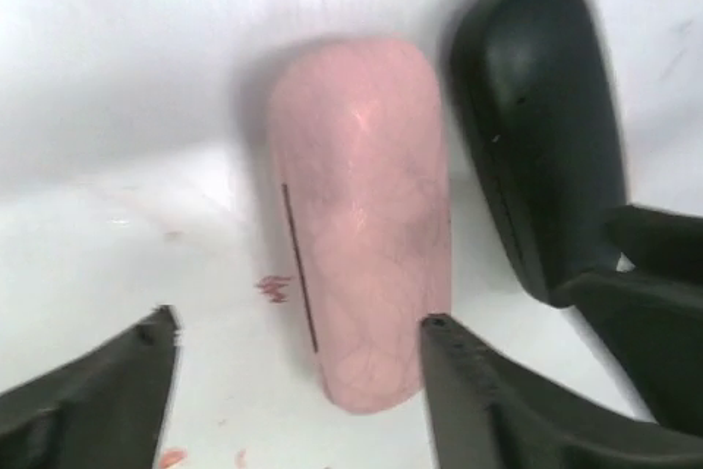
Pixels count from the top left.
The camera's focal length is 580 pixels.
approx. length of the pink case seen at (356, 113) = 0.149 m
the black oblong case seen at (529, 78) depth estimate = 0.220 m
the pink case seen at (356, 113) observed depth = 0.193 m
